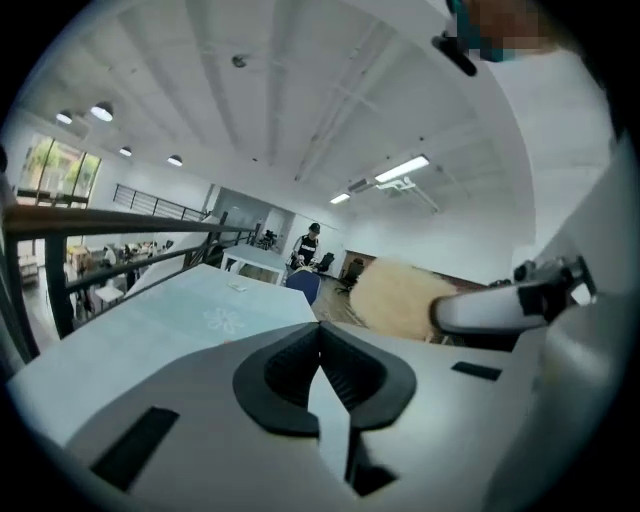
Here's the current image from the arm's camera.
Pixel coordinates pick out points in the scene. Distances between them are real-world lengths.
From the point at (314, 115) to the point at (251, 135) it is two hundred thirty-five centimetres.
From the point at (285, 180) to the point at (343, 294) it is four hundred fifty-nine centimetres.
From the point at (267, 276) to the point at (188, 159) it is five hundred forty-one centimetres.
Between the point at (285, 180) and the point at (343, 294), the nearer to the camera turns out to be the point at (343, 294).
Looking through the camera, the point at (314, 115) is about two hundred thirty-seven centimetres away.
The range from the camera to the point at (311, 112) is two hundred thirty-two centimetres.
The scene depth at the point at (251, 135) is three hundred fifty-seven centimetres.
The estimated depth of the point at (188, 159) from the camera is four hundred six centimetres.
